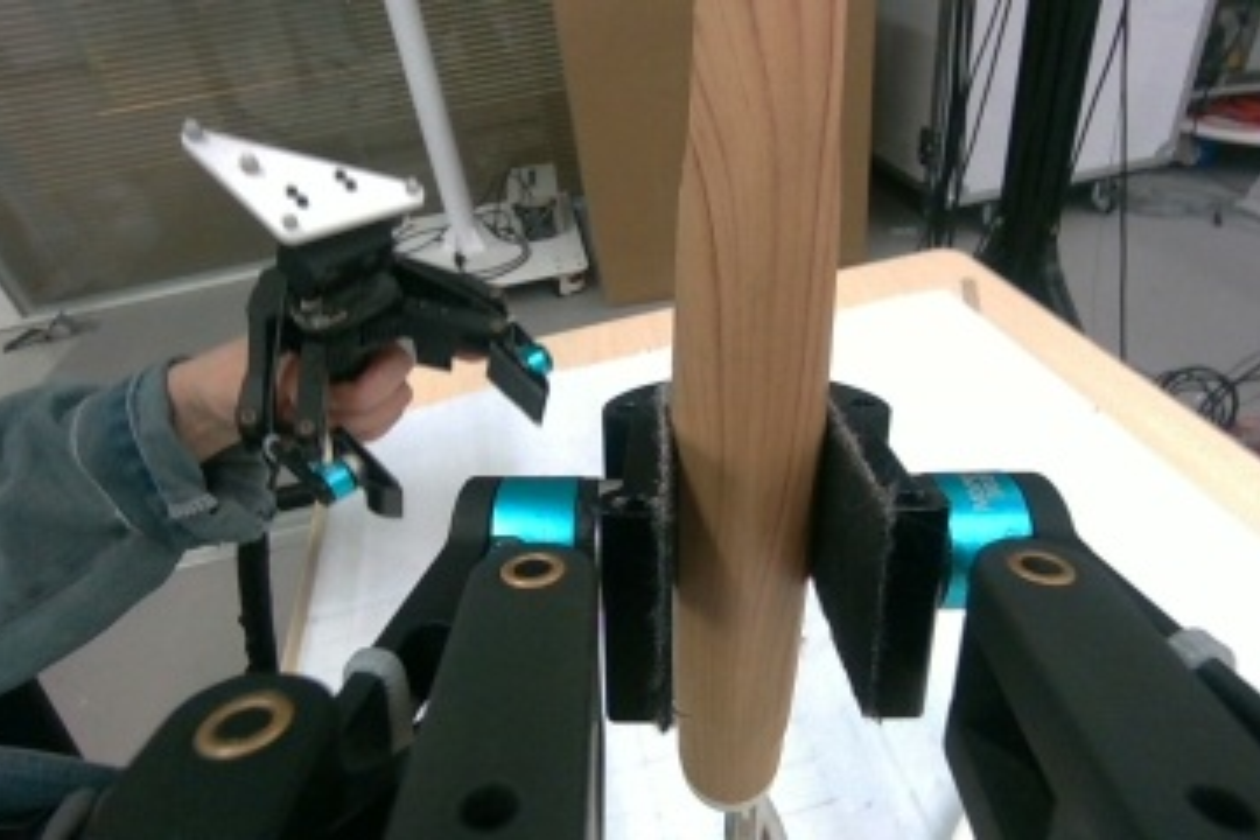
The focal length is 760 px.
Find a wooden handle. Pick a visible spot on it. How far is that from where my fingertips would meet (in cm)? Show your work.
Where the fingertips would meet: pixel (722, 462), depth: about 11.2 cm
Wooden handle: pixel (761, 166), depth: about 7.5 cm
Forward = object depth - fingertip depth = 7.5 - 11.2 = -3.7 cm
Right of the fingertips: about 0.1 cm
Down from the fingertips: about -3.1 cm
Straight-line distance = sqrt(forward^2 + right^2 + down^2) = sqrt((-3.7)^2 + 0.1^2 + (-3.1)^2) = 4.8 cm
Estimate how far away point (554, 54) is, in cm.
233.4
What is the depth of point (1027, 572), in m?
0.068
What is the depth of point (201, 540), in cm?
45.1
